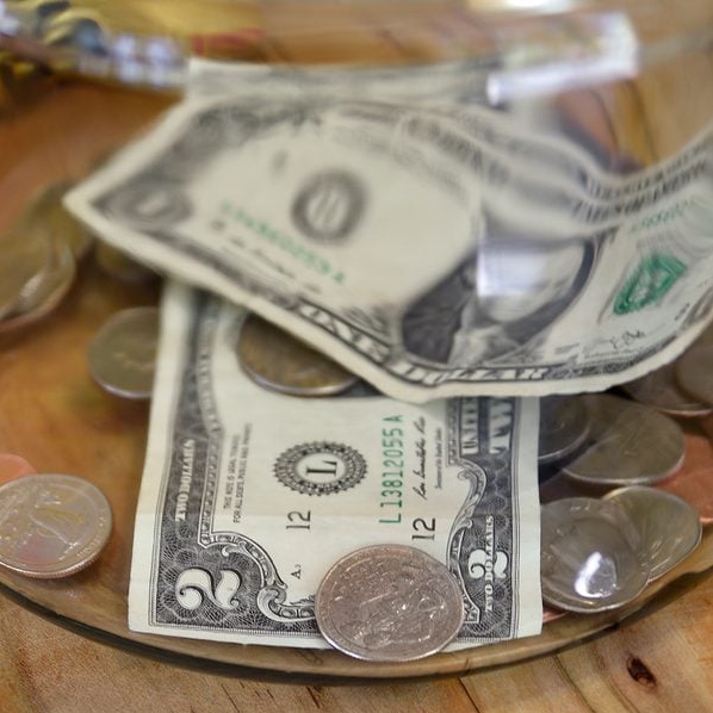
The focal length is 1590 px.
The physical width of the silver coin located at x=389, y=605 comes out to 2.3cm.
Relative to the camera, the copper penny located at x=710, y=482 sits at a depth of 27.4cm.
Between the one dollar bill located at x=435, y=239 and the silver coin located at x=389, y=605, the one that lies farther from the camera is the one dollar bill.
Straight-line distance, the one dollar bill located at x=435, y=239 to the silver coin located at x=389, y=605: 9.2cm.
